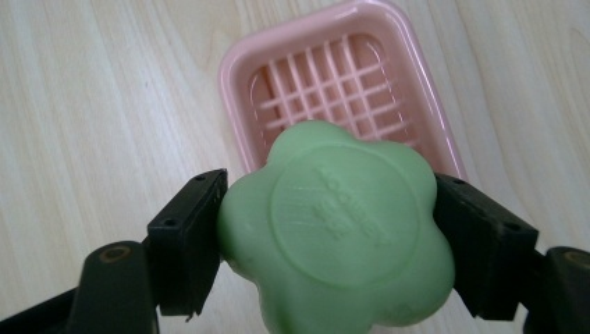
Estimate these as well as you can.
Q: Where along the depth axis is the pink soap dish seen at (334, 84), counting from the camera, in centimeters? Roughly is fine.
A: The depth is 15 centimeters.
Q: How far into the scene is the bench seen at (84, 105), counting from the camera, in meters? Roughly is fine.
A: 0.16 meters or so.
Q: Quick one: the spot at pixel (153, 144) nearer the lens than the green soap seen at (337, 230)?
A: No
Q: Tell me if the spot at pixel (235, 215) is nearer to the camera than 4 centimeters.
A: No
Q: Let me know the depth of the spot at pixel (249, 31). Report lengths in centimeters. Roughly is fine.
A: I'd estimate 16 centimeters.
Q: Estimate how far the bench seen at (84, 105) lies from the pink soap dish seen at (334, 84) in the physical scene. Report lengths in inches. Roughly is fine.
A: About 5 inches.
